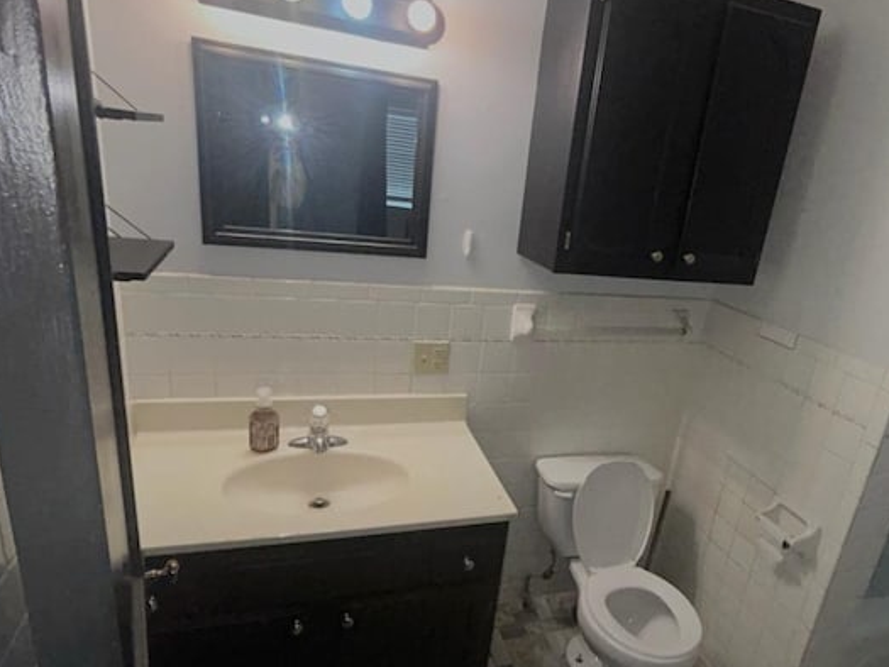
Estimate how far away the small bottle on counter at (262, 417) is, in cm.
154.7
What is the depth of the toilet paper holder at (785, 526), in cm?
170.2
